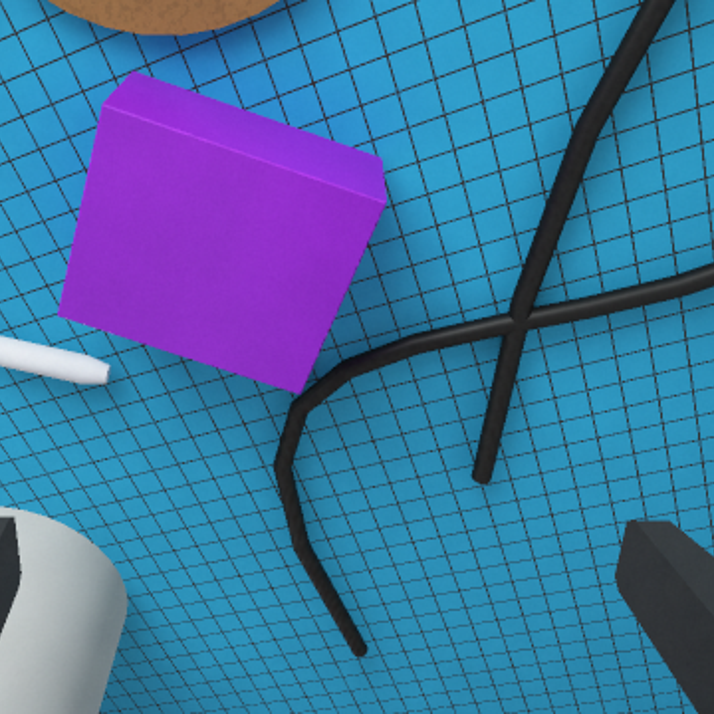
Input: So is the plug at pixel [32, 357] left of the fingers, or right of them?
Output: Left.
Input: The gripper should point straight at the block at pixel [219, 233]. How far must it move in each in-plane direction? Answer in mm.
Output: Left 15 mm, up 19 mm.
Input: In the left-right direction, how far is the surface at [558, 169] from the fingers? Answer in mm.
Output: Right 66 mm.
